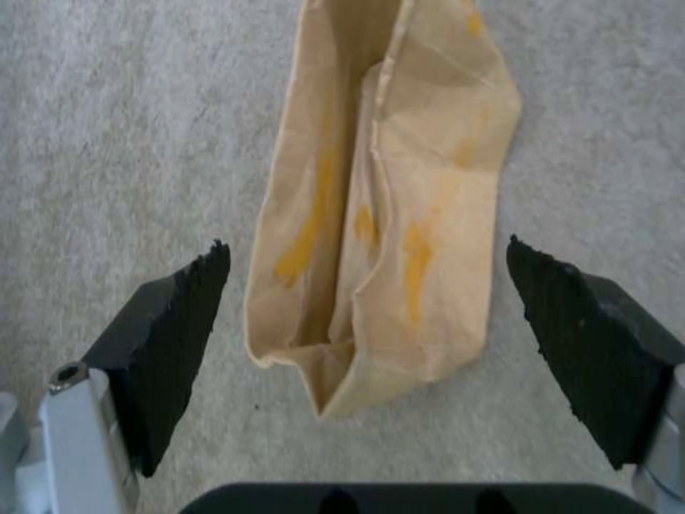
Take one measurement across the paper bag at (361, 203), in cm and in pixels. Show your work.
Actual size ≈ 12.3 cm
Opposite edges: (267, 189), (494, 224)
Size in pixels = √((494 - 267)² + (224 - 189)²) = 230 px
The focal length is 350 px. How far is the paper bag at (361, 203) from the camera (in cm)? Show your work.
Depth = focal length · actual size / size in pixels = 350 · 12.3 / 230 = 18.7 cm
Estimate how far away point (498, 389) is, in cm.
19.5
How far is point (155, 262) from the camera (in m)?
0.281
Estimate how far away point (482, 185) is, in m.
0.193
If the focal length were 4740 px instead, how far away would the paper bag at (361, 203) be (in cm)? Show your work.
Depth = focal length · actual size / size in pixels = 4740 · 12.3 / 230 = 253.5 cm
